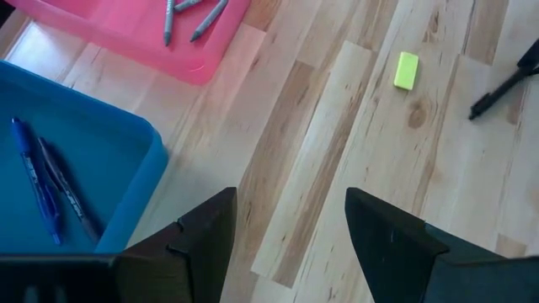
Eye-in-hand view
> Need the vertical delta between the gripper's pointing axis and the green eraser seen at (408, 60) in end-effector coordinates.
A. up by 2.0 in
B. down by 2.0 in
A
> Please estimate how far the green eraser seen at (408, 60) lies ahead of the gripper tips along its pointing axis.
A. 9.6 in
B. 16.9 in
A
> Tell me how much farther the gripper must advance to line up with the black pen seen at (55, 172).
A. 8.6 in
B. 5.9 in
C. 4.1 in
D. 2.8 in
B
> Which side would I find the green eraser seen at (408, 60) on relative to my fingers, left or right?
A. left
B. right
B
